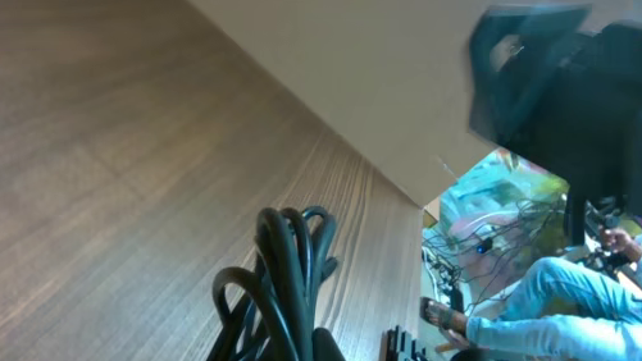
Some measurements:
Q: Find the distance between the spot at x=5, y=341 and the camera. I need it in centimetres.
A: Approx. 28.2cm.
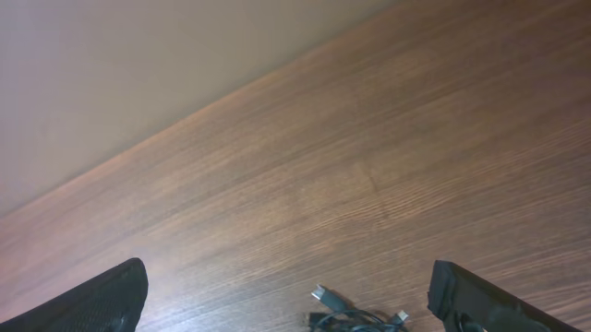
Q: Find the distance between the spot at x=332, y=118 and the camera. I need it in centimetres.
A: Approx. 46.1cm.
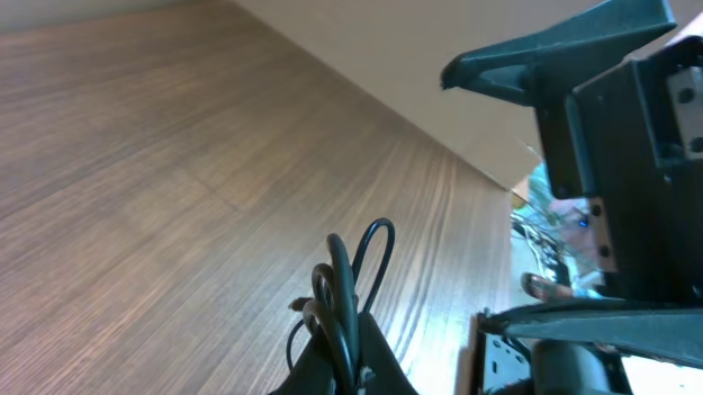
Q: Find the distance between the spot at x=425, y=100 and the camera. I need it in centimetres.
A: Approx. 78.6cm.
